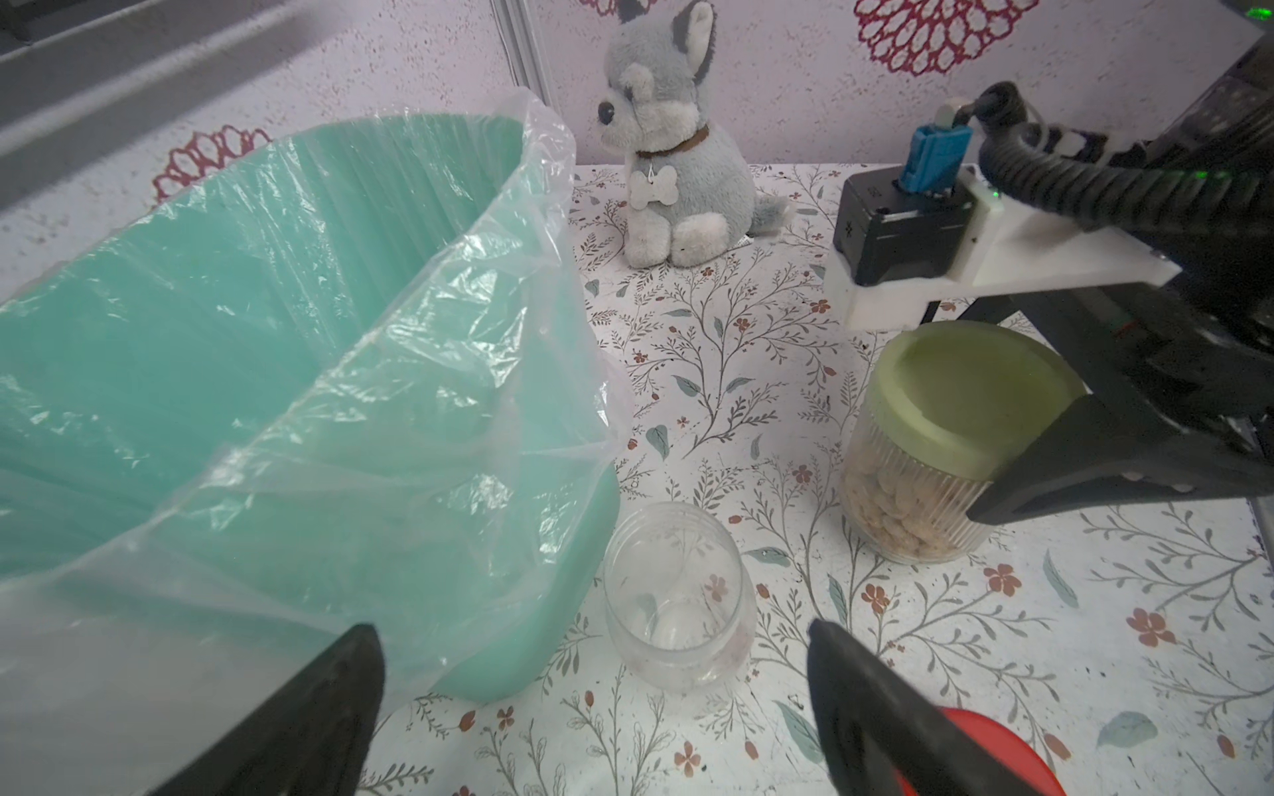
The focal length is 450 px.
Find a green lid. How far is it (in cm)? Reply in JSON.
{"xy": [966, 388], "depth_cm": 21.5}
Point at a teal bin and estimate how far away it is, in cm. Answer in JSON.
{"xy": [312, 429], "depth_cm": 10.6}
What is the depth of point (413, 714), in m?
0.30
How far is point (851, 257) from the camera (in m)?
0.17
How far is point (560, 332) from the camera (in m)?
0.16
